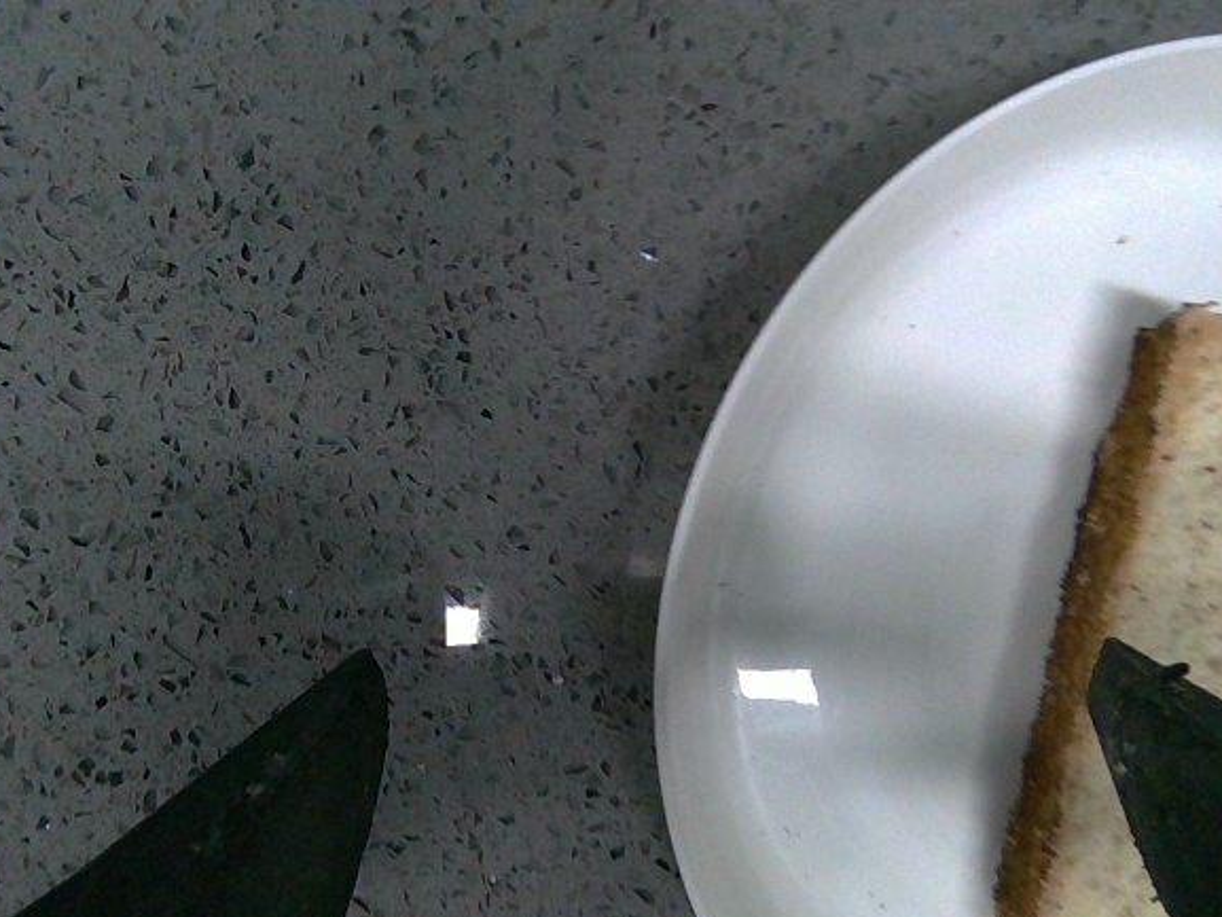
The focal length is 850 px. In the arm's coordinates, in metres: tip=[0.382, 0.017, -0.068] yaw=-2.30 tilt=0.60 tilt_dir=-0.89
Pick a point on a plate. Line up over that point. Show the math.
Plate: pixel (873, 541)
Going straight down, the gripper lands at: (704, 657)
Error right in the image ≈ 0.028 m
Error up in the image ≈ 0.018 m
Image right, in the arm's axes = (cos(yaw), sin(yaw)) = (cos(-2.30), sin(-2.30)) = (-0.666, -0.746)
Image up, in the arm's axes = (-sin(yaw), cos(yaw)) = (0.746, -0.666)
Move = error right × image right + error up × image up = 0.028 × (-0.666, -0.746) + 0.018 × (0.746, -0.666) = (-0.005, -0.033) m
Goal = tip + move = (0.382, 0.017) + (-0.005, -0.033) = (0.377, -0.016) m
Length of the move = √((-0.005)² + (-0.033)²) = 0.033 m
Lined up before moving (within 0.02 m)? 0.033 ≥ 0.02, so no
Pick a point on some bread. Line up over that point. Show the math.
Bread: pixel (1197, 566)
Going straight down, the gripper lands at: (704, 657)
Error right in the image ≈ 0.074 m
Error up in the image ≈ 0.015 m
Image right, in the arm's axes = (cos(yaw), sin(yaw)) = (cos(-2.30), sin(-2.30)) = (-0.666, -0.746)
Image up, in the arm's axes = (-sin(yaw), cos(yaw)) = (0.746, -0.666)
Move = error right × image right + error up × image up = 0.074 × (-0.666, -0.746) + 0.015 × (0.746, -0.666) = (-0.038, -0.065) m
Goal = tip + move = (0.382, 0.017) + (-0.038, -0.065) = (0.344, -0.048) m
Length of the move = √((-0.038)² + (-0.065)²) = 0.075 m
Lined up before moving (within 0.02 m)? 0.075 ≥ 0.02, so no
